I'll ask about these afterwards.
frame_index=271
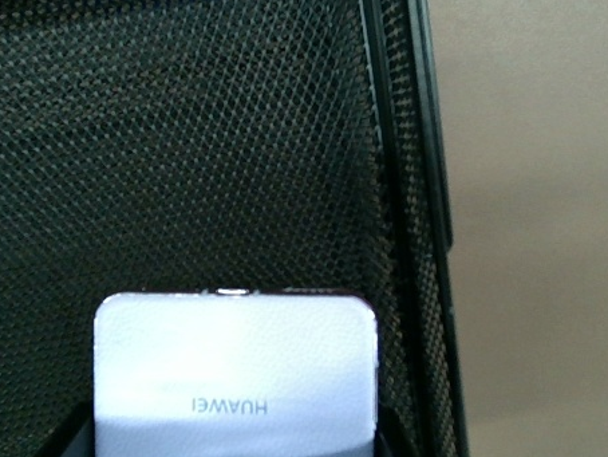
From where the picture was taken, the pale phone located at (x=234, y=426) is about 0.128 metres away.
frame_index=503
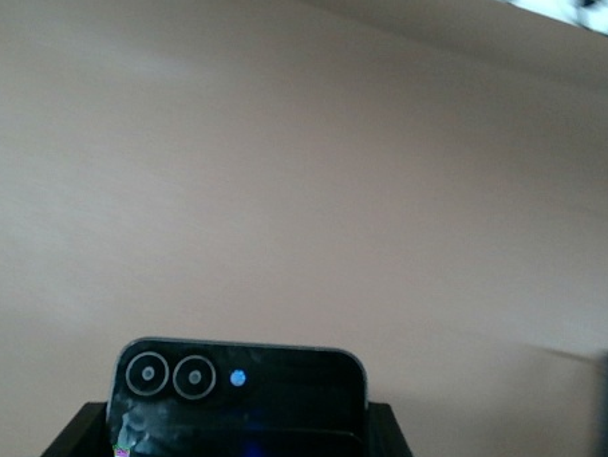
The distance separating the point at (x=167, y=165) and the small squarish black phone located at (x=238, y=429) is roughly 0.236 metres.
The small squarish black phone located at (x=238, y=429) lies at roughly 0.133 metres from the camera.
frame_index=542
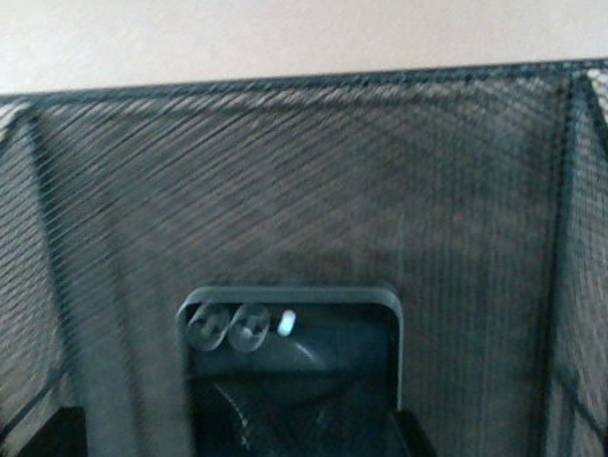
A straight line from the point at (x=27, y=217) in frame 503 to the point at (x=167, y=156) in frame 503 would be 0.097 metres long.
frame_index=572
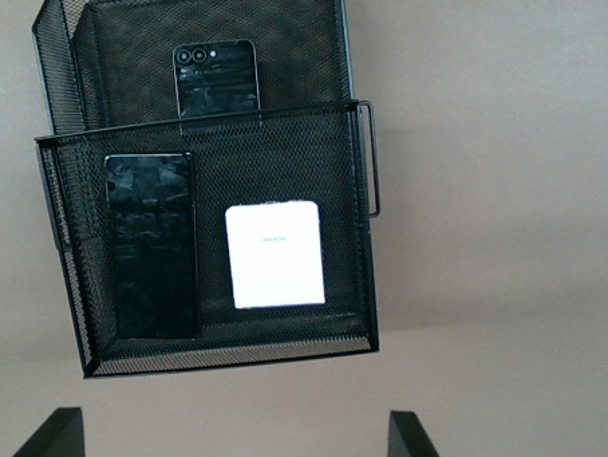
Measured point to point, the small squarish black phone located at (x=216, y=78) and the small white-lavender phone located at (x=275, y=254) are 0.164 metres apart.
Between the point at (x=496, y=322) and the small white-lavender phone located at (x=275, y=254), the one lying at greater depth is the point at (x=496, y=322).
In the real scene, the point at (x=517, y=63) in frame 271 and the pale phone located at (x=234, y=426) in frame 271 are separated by 0.253 metres, point to point.
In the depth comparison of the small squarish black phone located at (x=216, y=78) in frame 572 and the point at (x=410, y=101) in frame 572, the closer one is the small squarish black phone located at (x=216, y=78) in frame 572.
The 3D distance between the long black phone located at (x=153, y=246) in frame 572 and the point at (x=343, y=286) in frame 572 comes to 0.225 metres.
